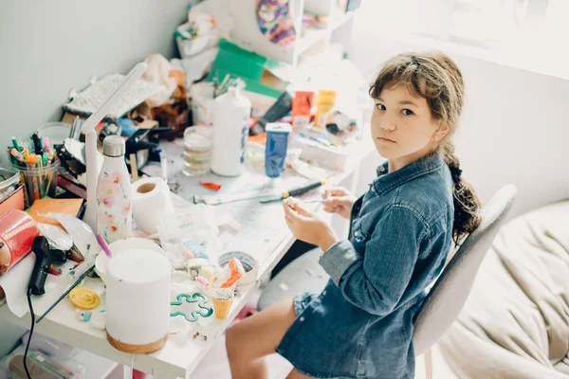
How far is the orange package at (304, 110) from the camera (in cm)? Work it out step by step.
Edges: (302, 90), (298, 128)
True span across the line of sight ≈ 11.4 cm
Span in the image = sqrt((302 - 298)^2 + (128 - 90)^2) = 38 px
Focal length ≈ 560 px
Distance = focal length * true span / span in the image = 560 * 11.4 / 38 = 168.0 cm
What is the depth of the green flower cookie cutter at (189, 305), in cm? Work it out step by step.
Edges: (170, 307), (212, 307)
True span across the line of sight ≈ 7.6 cm
Span in the image = 212 - 170 = 42 px
Distance = focal length * true span / span in the image = 560 * 7.6 / 42 = 101.3 cm
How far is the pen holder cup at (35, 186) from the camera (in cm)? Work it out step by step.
Edges: (17, 169), (59, 162)
True span across the line of sight ≈ 8.9 cm
Span in the image = sqrt((59 - 17)^2 + (169 - 162)^2) = 43 px
Distance = focal length * true span / span in the image = 560 * 8.9 / 43 = 115.9 cm
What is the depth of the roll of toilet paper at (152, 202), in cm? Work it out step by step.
Edges: (152, 177), (152, 234)
True span across the line of sight ≈ 12.2 cm
Span in the image = 234 - 177 = 57 px
Distance = focal length * true span / span in the image = 560 * 12.2 / 57 = 119.9 cm
